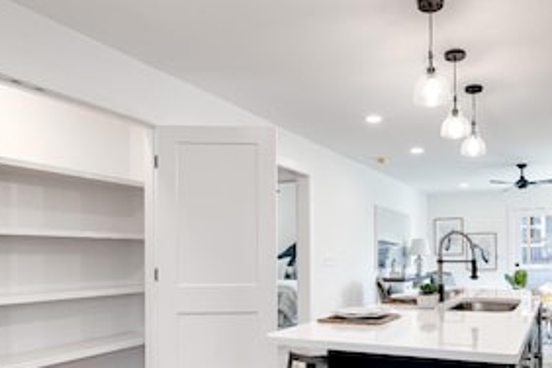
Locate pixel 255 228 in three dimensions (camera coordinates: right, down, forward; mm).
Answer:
(-100, 313, 3285)

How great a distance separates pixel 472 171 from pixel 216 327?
496 cm

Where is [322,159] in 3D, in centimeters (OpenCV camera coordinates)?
(58, -24, 555)

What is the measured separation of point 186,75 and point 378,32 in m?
1.45

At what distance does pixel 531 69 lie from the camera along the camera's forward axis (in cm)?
306

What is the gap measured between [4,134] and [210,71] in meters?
1.30

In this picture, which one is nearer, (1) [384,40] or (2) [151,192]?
(1) [384,40]

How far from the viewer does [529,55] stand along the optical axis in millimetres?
2860

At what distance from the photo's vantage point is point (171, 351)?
3.26m

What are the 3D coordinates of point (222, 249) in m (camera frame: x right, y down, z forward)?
(-0.32, 0.46, 3.32)

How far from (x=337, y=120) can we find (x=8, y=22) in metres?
2.49

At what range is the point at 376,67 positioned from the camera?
3217 millimetres

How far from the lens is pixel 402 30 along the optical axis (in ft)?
8.82

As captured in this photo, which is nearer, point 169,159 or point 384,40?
point 384,40

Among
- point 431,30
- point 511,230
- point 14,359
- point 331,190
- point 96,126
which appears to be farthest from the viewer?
point 511,230

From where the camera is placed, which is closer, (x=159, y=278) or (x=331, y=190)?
(x=159, y=278)

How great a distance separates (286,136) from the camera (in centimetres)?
496

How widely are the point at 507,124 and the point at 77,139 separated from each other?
357cm

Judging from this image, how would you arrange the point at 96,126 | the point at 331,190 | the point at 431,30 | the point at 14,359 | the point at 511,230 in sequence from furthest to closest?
the point at 511,230
the point at 331,190
the point at 96,126
the point at 14,359
the point at 431,30

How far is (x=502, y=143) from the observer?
16.6 ft

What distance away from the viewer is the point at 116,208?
13.4 feet

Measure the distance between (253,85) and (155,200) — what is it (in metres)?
1.08

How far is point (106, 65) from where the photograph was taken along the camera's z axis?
324 cm
